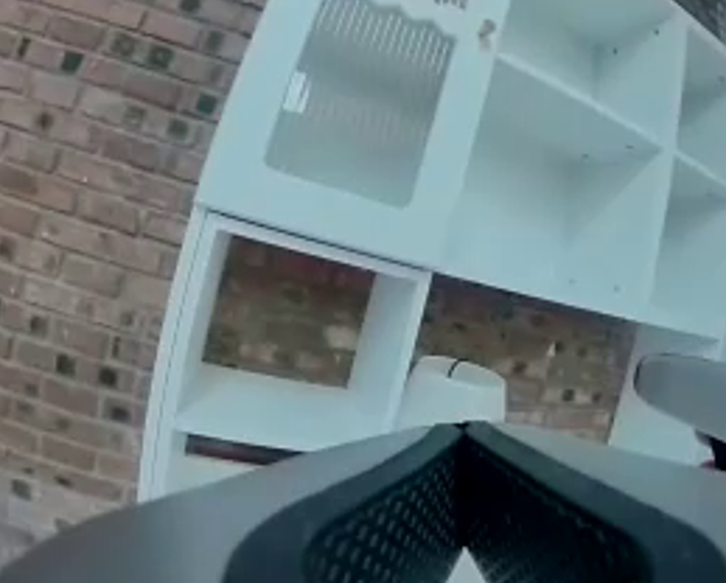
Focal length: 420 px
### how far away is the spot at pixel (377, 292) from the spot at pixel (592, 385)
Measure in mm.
678 mm or so.

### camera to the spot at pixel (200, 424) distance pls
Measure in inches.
Approximately 20.4 in.

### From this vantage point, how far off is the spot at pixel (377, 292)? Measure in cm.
Approximately 72.2 cm.

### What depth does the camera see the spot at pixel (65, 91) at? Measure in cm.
67.4 cm.

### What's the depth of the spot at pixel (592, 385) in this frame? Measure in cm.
Estimated at 99.7 cm.

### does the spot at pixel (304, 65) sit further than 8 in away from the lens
yes

